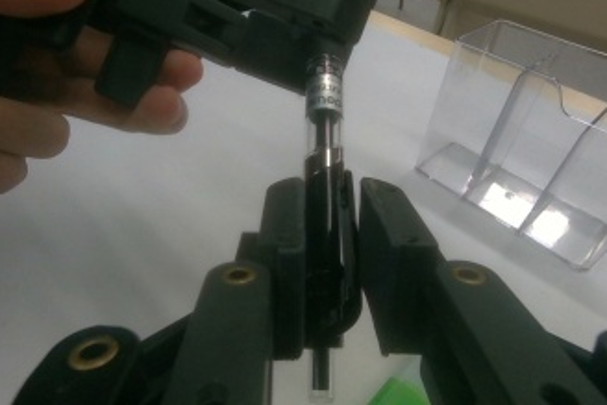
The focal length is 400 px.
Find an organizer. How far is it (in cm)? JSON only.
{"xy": [556, 143], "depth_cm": 21.8}
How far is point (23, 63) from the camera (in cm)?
15.3
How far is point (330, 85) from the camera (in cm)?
10.6
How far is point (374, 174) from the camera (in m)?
0.296
